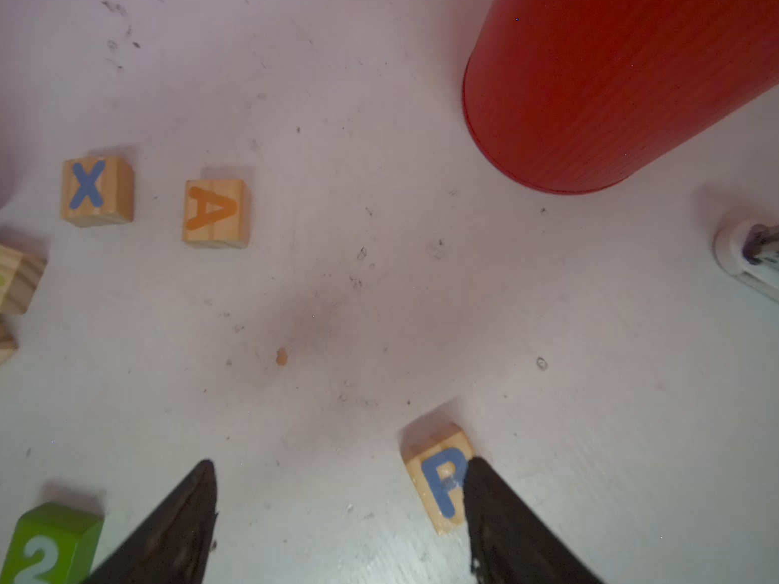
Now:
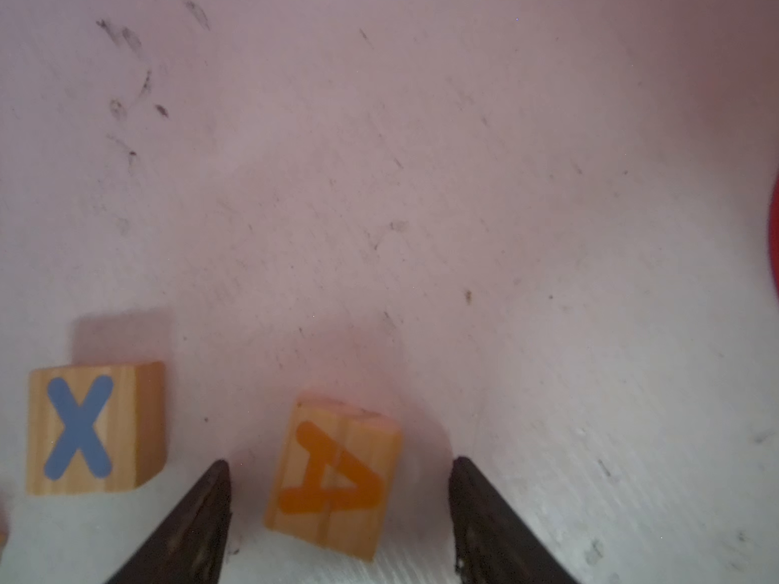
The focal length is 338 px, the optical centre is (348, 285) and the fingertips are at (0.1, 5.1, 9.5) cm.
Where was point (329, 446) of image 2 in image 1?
[206, 194]
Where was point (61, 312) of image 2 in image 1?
[79, 145]
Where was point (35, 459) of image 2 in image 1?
[65, 201]
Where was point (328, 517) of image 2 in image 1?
[212, 225]
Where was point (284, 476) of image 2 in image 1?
[187, 213]
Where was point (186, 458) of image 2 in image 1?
[143, 216]
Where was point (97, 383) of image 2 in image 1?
[97, 164]
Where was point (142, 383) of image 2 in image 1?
[120, 169]
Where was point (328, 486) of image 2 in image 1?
[209, 212]
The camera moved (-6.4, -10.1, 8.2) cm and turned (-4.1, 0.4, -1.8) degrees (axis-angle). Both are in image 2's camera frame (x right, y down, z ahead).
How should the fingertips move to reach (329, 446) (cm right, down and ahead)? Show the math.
In image 1: (206, 194)
Lens distortion: small
Without the rotation = (206, 194) rotated by (4.1, -0.4, 1.8) degrees = (203, 163)
Disparity in y = 163 - 446 = -283 px
Pixels from centre = 163 - 285 = -122 px
Depth = (focal length * move down - pixels from centre * move ahead) / disparity = (338 * (-10.1) - (-122) * 8.2) / (-283) = (-3413.8 - (-1000.4)) / (-283) = -2413.4 / (-283) = 8.5 cm
Right of the camera: about -0.5 cm
Down from the camera: about 3.8 cm
Offset = (right, down, depth) - fingertips = (-0.5, 3.8, 8.5) - (0.1, 5.1, 9.5) = (-0.6, -1.3, -1.0) cm
Would the fingertips close on that exact spot? maybe
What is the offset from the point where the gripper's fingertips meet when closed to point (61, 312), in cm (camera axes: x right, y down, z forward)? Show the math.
In image 1: (79, 145)
Lens distortion: small, but non-square pixels can throw off triangulation
Depth by eye: about 10.5 cm
Right of the camera = (x - centre x) * depth / focal length = (61 - 348) * 10.5 / 338 = -8.9 cm
Down from the camera = (y - centre y) * depth / focal length = (312 - 285) * 10.5 / 338 = 0.8 cm
Offset = (right, down, depth) - fingertips = (-8.9, 0.8, 10.5) - (0.1, 5.1, 9.5) = (-9.0, -4.3, 1.0) cm
Would the fingertips close on that exact spot? no
